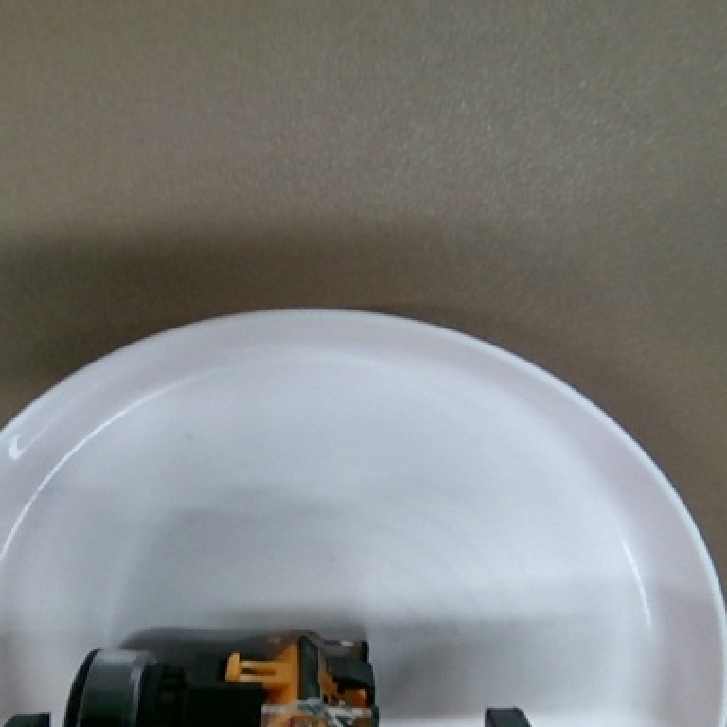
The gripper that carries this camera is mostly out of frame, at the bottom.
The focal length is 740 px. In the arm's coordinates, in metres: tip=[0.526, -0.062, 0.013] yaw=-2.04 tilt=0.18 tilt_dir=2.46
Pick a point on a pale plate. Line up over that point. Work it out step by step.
Pale plate: pixel (347, 474)
Going straight down, the gripper lands at: (268, 724)
Offset right in the picture ≈ 0.018 m
Offset up in the picture ≈ 0.054 m
Picture right, in the arm's axes = (cos(yaw), sin(yaw)) = (cos(-2.04), sin(-2.04)) = (-0.452, -0.892)
Picture up, in the arm's axes = (-sin(yaw), cos(yaw)) = (0.892, -0.452)
Move = offset right × picture right + offset up × picture up = 0.018 × (-0.452, -0.892) + 0.054 × (0.892, -0.452) = (0.040, -0.040) m
New position = tip + move = (0.526, -0.062) + (0.040, -0.040) = (0.566, -0.102) m
Distance to move = √(0.040² + (-0.040)²) = 0.057 m
Lined up before moving (within 0.02 m)? 0.057 ≥ 0.02, so no
